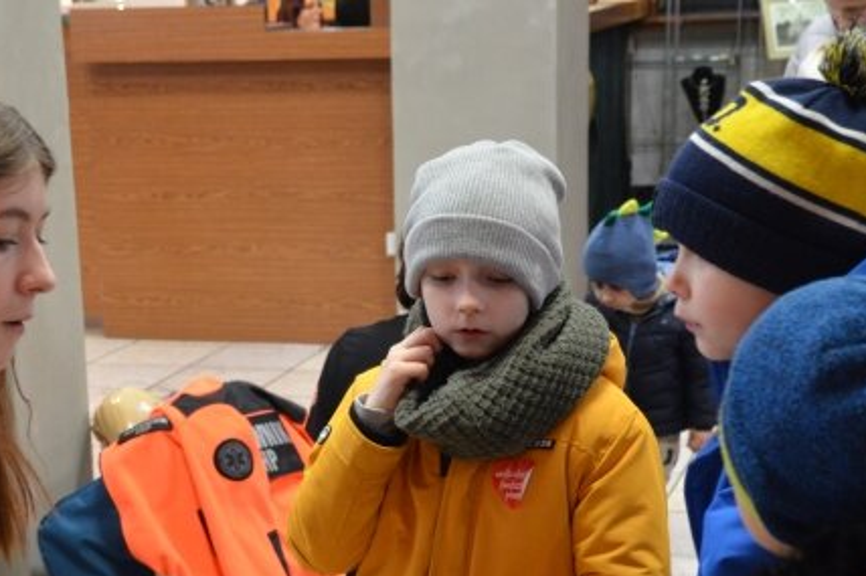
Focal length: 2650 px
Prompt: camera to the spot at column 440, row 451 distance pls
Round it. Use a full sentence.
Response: The spot at column 440, row 451 has a depth from the camera of 295 centimeters.

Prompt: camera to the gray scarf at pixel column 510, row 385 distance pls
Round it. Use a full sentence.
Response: The gray scarf at pixel column 510, row 385 has a depth from the camera of 286 centimeters.

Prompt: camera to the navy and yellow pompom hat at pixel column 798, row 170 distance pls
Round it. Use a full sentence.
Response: The navy and yellow pompom hat at pixel column 798, row 170 has a depth from the camera of 233 centimeters.

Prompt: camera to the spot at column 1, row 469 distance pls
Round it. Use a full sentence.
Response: The spot at column 1, row 469 has a depth from the camera of 233 centimeters.

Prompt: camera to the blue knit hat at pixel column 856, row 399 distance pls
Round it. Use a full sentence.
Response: The blue knit hat at pixel column 856, row 399 has a depth from the camera of 188 centimeters.

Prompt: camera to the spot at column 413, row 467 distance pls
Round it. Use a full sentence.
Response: The spot at column 413, row 467 has a depth from the camera of 298 centimeters.

